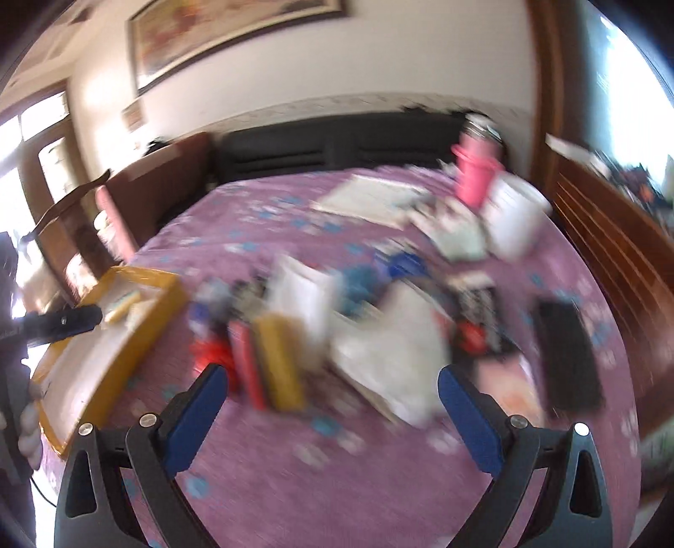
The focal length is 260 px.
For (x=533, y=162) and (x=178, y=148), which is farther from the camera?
(x=178, y=148)

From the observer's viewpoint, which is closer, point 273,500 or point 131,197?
point 273,500

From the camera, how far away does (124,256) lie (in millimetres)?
1194

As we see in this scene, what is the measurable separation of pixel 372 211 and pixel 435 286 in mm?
216

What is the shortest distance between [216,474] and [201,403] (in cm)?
15.0

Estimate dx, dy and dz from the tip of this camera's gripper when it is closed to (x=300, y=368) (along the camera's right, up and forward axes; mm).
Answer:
(-27, -25, 69)

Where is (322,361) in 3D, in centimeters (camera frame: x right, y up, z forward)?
(-0.8, -5.6, 20.2)

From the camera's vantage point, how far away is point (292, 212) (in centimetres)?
49.6

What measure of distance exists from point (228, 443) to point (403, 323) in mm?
185

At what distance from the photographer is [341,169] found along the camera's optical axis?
1.34 meters

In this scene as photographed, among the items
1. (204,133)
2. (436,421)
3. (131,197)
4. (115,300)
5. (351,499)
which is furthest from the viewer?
(204,133)

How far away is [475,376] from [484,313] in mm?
61

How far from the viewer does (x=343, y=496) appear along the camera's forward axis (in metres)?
0.15

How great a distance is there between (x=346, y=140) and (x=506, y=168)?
3.144ft

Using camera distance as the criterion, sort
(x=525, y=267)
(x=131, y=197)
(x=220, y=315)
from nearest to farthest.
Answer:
1. (x=220, y=315)
2. (x=525, y=267)
3. (x=131, y=197)

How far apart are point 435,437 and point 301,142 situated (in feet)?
5.10

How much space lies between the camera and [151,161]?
3.623 feet

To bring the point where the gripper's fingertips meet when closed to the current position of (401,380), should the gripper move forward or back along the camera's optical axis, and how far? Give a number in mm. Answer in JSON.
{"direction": "forward", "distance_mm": 42}

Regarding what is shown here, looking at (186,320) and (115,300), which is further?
(115,300)

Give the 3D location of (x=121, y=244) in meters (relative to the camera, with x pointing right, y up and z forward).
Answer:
(-1.240, 0.271, 1.124)

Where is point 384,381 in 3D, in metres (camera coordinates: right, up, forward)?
(0.036, -0.064, 0.172)

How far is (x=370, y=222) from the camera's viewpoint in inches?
16.87

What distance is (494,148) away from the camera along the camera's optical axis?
1.172ft

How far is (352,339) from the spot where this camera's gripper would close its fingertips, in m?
0.07

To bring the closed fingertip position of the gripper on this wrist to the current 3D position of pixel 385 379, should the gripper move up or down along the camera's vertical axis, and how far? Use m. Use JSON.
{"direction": "down", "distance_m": 0.026}

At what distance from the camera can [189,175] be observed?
54.85 inches

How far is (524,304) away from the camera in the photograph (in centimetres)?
25.4
